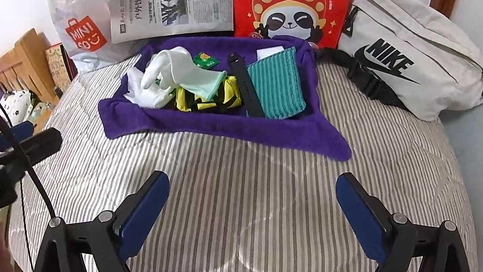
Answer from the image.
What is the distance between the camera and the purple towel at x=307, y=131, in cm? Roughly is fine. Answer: 27
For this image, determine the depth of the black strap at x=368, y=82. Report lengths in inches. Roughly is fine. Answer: 13
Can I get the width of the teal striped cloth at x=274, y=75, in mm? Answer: 65
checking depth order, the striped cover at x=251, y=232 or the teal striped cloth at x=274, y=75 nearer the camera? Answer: striped cover
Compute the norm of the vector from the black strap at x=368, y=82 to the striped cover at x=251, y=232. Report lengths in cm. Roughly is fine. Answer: 32
